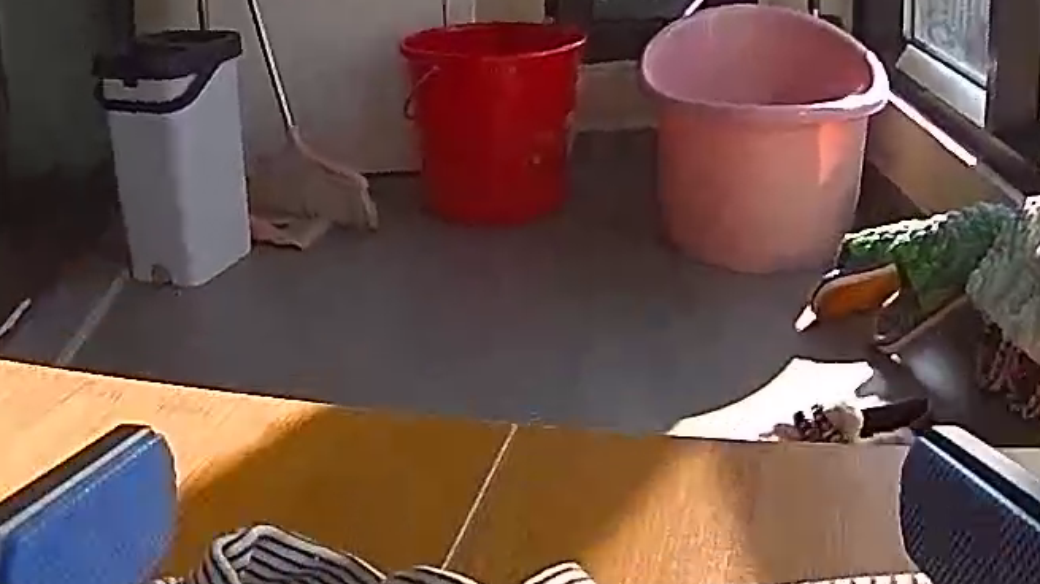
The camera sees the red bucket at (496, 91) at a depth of 2.09 meters.
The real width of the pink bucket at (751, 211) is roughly 0.34 meters.
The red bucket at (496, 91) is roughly 0.28 meters across.
